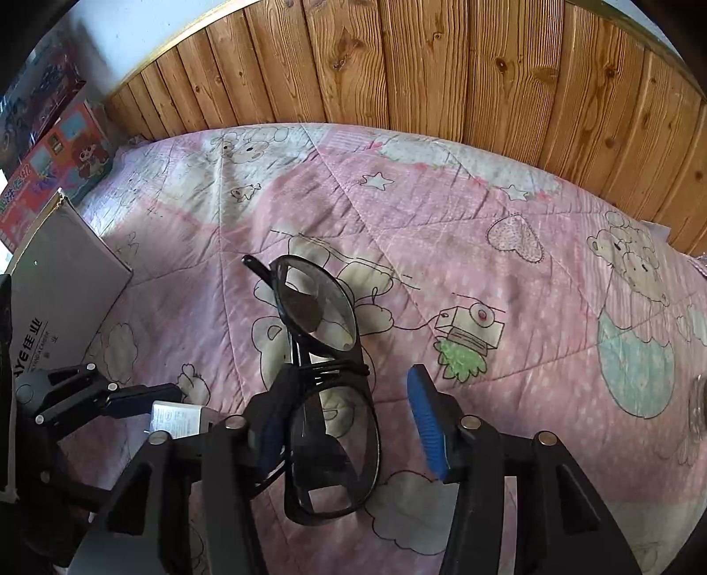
### Depth to the surface at column 301, row 119, please.
1: 31.8 centimeters 2: 19.3 centimeters 3: 52.4 centimeters 4: 11.7 centimeters
1

### The surface at column 447, row 291 from the charger located at column 176, row 416, distance?
1: 11.0 centimeters 2: 6.8 centimeters 3: 28.6 centimeters 4: 17.7 centimeters
4

### What distance is the charger located at column 176, row 416 from the camera at?
1: 51.4 centimeters 2: 24.8 centimeters 3: 11.9 centimeters
3

### How far into the scene is the surface at column 447, row 291, counting from the camera?
1: 30.1 centimeters 2: 16.1 centimeters
2

### Find the distance between the surface at column 355, row 427 and the camera.
1: 12.6 centimeters 2: 19.9 centimeters
1

### How much distance lies between the surface at column 356, row 277 and the surface at column 355, row 427, point to point?
1: 4.9 centimeters 2: 9.2 centimeters 3: 17.2 centimeters
2

### what is distance of the surface at column 136, row 251 to the camera
1: 23.5 centimeters 2: 14.6 centimeters 3: 37.6 centimeters
1

